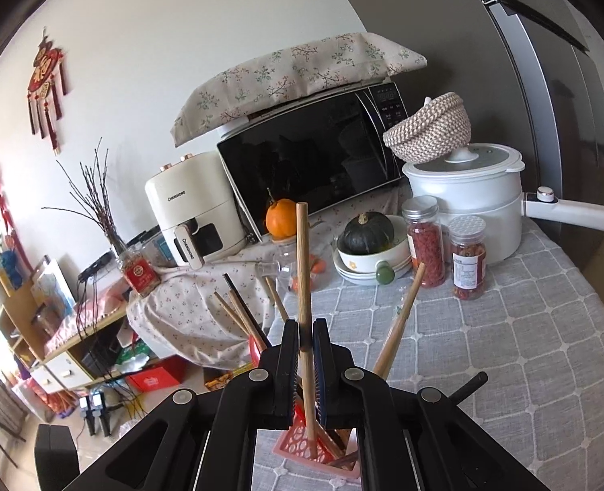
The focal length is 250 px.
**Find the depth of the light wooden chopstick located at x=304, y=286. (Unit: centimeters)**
I'd estimate 12.4 centimeters.

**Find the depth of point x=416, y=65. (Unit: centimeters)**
I'd estimate 40.9 centimeters.

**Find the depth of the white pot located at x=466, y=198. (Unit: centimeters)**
I'd estimate 30.2 centimeters.

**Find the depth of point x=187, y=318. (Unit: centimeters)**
I'd estimate 60.6 centimeters.

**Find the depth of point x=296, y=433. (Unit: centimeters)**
I'd estimate 16.8 centimeters.

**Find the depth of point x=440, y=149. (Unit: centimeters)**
I'd estimate 32.9 centimeters.

